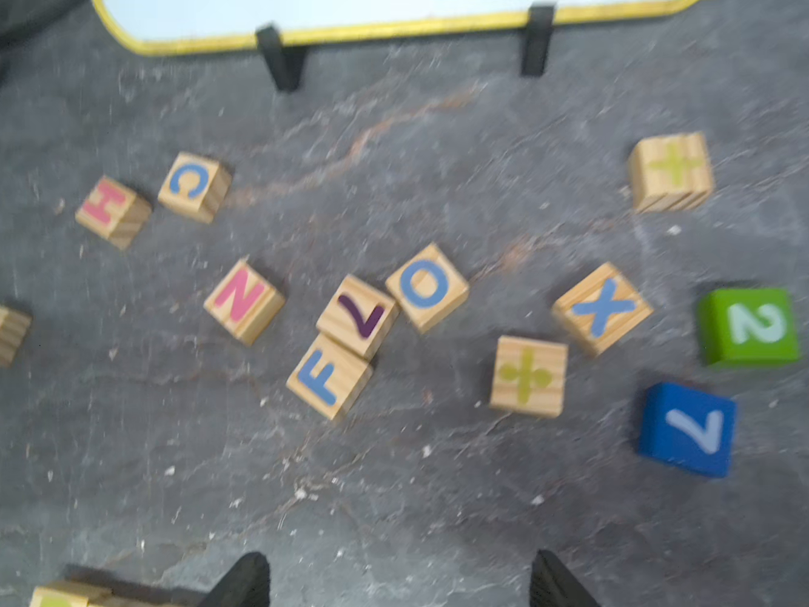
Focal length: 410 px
**Would the green cube seen at 747,327 have a smaller row number than the blue cube seen at 686,433 in an image array where row 0 is the top? Answer in JSON.**
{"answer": "yes"}

**Suppose the picture is shown in a mirror. Does the green cube seen at 747,327 then appear on the left? Answer in JSON.**
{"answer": "yes"}

